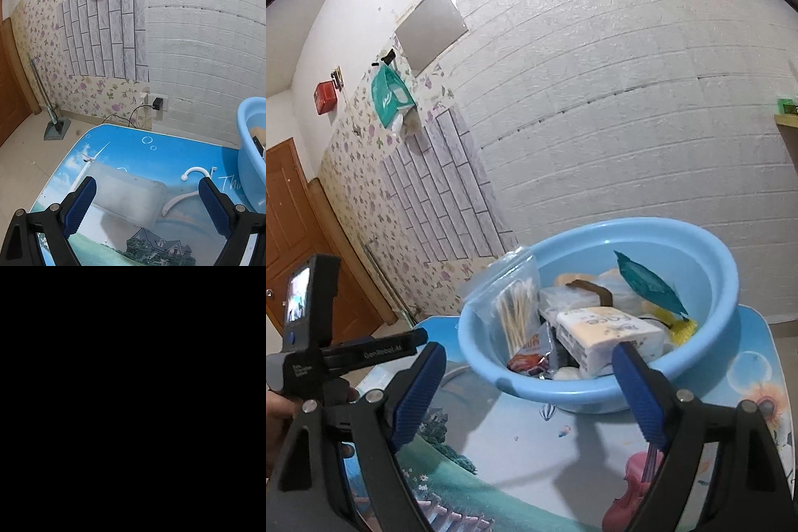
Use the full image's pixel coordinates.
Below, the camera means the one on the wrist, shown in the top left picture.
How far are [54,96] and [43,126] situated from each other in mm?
367

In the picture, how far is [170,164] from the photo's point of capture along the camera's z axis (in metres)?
0.215

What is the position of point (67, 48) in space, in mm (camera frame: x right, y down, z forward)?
(-468, -589, 774)

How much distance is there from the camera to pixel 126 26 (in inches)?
21.08

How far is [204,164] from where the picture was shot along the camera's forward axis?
0.204 metres

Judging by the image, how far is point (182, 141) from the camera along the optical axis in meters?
0.248

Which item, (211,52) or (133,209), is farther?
(211,52)

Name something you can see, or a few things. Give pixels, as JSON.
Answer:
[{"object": "clear box", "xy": [131, 198]}, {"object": "white hanger", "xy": [179, 199]}]

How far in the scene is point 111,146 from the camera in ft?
0.856

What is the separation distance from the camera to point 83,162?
239mm

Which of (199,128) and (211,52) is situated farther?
(199,128)

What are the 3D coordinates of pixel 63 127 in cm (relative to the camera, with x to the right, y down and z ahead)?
(-64.3, -5.5, 117.4)

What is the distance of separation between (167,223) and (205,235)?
2.16 inches

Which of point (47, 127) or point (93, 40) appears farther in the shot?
point (47, 127)

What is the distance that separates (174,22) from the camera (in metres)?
0.435

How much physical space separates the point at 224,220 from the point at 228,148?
21.1cm

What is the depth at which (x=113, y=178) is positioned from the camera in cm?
17.4

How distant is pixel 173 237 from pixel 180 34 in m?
0.662
